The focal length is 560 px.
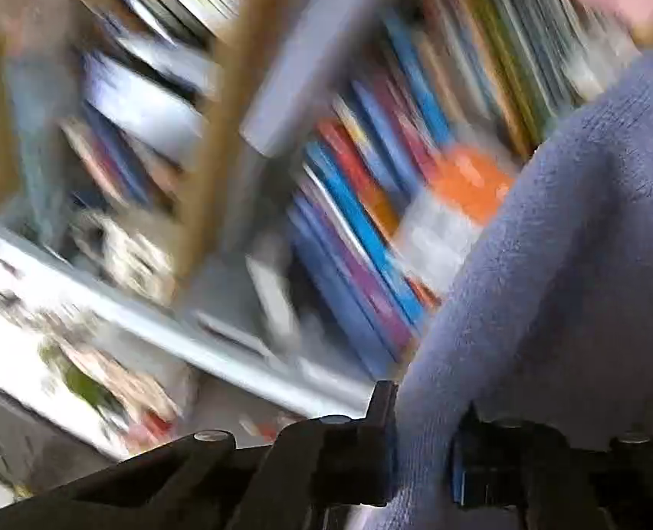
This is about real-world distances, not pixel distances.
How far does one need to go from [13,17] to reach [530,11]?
1.571 feet

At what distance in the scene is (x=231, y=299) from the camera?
74.0 centimetres

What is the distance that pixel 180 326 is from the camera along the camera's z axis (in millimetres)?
672

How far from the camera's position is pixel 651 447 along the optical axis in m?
0.075

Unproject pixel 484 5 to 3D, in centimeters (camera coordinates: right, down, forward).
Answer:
(12.2, -21.2, 42.1)

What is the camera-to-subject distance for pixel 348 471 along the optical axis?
0.088m

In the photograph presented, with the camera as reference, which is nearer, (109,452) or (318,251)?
(318,251)

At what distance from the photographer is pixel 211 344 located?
2.195 ft

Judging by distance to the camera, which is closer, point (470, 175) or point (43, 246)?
point (470, 175)

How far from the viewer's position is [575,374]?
109 millimetres

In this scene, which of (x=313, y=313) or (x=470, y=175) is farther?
(x=313, y=313)

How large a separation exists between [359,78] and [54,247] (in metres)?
0.429

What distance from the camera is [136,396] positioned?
0.814 m

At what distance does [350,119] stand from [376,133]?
0.094ft

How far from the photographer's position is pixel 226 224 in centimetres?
71.9

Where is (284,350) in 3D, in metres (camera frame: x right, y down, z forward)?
(-0.051, 0.102, 0.687)

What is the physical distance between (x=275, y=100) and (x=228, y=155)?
190mm

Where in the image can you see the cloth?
(597, 225)
